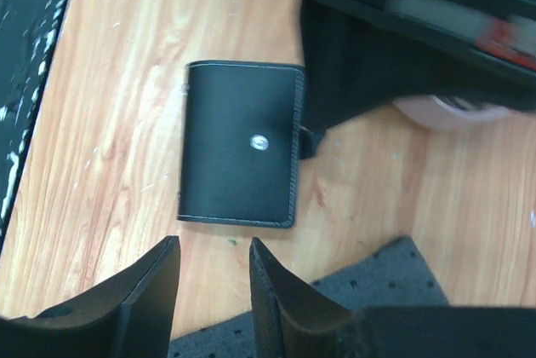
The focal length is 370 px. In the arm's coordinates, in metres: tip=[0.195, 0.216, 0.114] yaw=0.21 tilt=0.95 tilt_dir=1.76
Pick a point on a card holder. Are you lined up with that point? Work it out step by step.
Card holder: pixel (245, 95)
Going straight down, the gripper lands at: (213, 239)
Gap right in the image ~ 0.020 m
Gap up in the image ~ 0.092 m
Image right, in the arm's axes = (cos(yaw), sin(yaw)) = (cos(0.21), sin(0.21)) = (0.978, 0.208)
Image up, in the arm's axes = (-sin(yaw), cos(yaw)) = (-0.208, 0.978)
Move = gap right * image right + gap up * image up = 0.020 * (0.978, 0.208) + 0.092 * (-0.208, 0.978) = (0.000, 0.094) m
Target = tip + move = (0.195, 0.216) + (0.000, 0.094) = (0.195, 0.310) m
Length of the move = sqrt(0.000**2 + 0.094**2) = 0.094 m
Lined up (within 0.02 m)? 0.094 >= 0.02, so no
